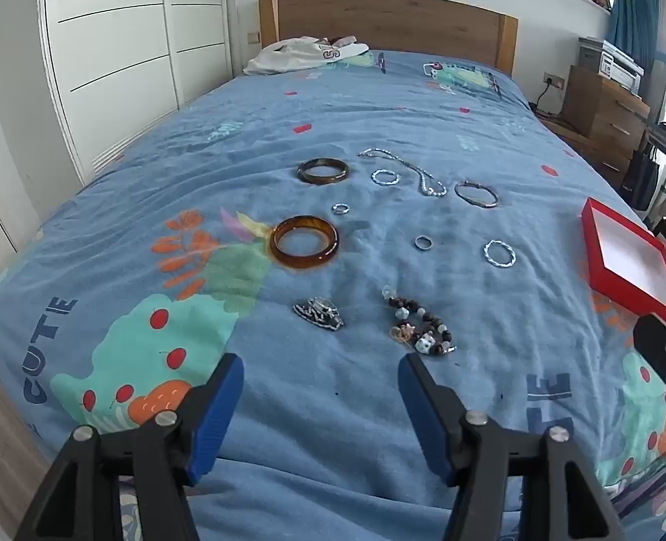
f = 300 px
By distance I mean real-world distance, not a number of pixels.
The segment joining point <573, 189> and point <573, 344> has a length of 410 mm.
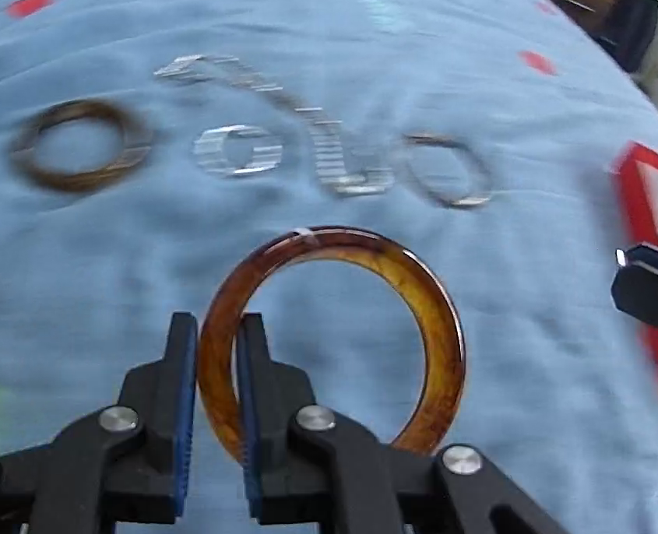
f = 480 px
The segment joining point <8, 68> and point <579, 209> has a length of 437 mm.
